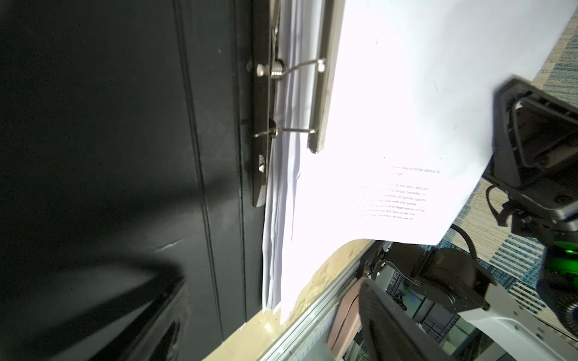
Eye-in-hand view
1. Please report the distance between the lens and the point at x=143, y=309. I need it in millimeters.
around 93mm
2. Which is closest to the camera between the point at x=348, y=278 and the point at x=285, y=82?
the point at x=285, y=82
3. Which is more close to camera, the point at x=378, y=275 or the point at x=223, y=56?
the point at x=223, y=56
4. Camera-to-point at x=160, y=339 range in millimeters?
around 71mm
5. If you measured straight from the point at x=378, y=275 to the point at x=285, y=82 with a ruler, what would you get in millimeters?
around 412mm
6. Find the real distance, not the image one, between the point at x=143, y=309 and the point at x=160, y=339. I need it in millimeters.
around 30mm
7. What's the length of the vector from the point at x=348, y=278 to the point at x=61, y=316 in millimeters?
around 360mm
